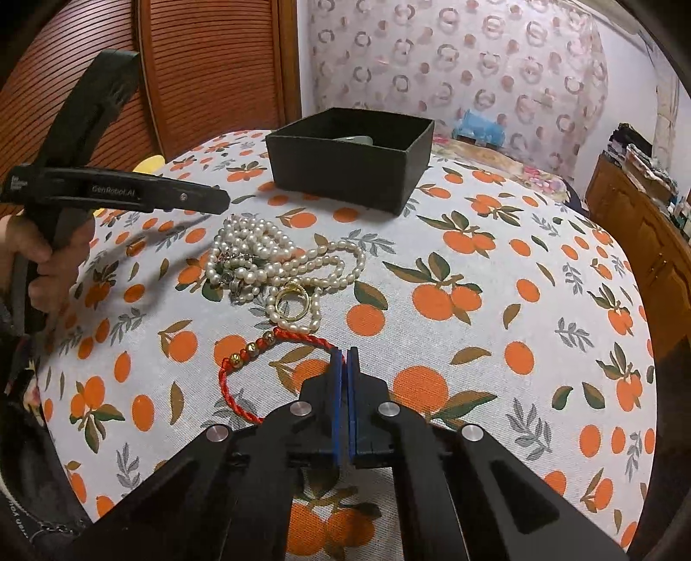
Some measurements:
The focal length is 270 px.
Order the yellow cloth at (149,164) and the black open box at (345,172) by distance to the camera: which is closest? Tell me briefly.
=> The black open box, by the look of it.
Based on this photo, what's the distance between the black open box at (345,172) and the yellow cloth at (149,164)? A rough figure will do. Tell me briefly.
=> Roughly 66cm.
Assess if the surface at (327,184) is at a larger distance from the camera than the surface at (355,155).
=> Yes.
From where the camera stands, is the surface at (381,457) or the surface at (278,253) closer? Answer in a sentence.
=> The surface at (381,457) is closer to the camera.
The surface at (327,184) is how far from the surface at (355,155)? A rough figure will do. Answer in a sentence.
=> My estimate is 4cm.
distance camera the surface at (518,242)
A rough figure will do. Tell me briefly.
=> 19cm from the camera.
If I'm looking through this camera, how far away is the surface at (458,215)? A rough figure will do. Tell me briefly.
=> 21cm, roughly.
